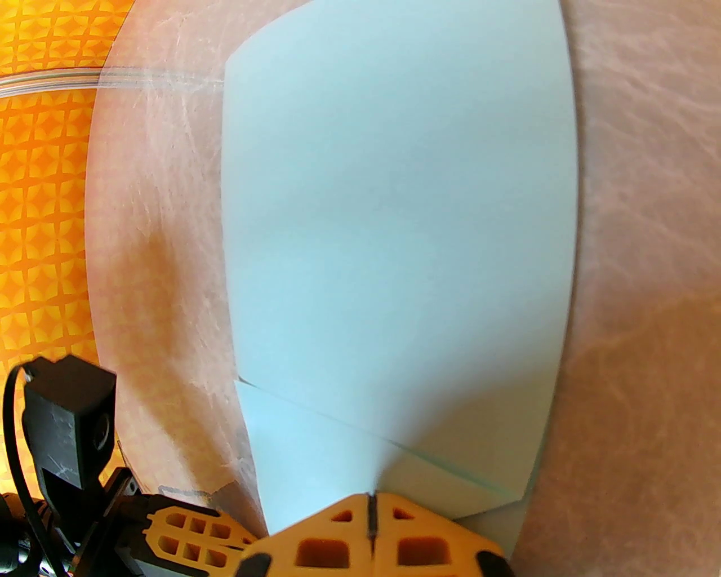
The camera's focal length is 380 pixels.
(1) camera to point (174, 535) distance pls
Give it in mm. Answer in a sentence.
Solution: In camera coordinates, point (174, 535) has a depth of 135 mm.
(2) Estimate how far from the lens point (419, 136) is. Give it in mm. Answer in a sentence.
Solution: From the viewpoint of this photo, point (419, 136) is 67 mm away.
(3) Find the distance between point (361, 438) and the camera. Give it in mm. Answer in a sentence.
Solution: In camera coordinates, point (361, 438) has a depth of 91 mm.
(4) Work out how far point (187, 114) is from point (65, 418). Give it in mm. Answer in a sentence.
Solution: Point (187, 114) and point (65, 418) are 139 mm apart.
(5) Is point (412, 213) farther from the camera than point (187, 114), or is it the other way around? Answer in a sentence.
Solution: Of point (412, 213) and point (187, 114), the camera is farther from point (187, 114).
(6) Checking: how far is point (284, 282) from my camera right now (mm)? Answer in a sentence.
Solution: Looking through the camera, point (284, 282) is about 102 mm away.
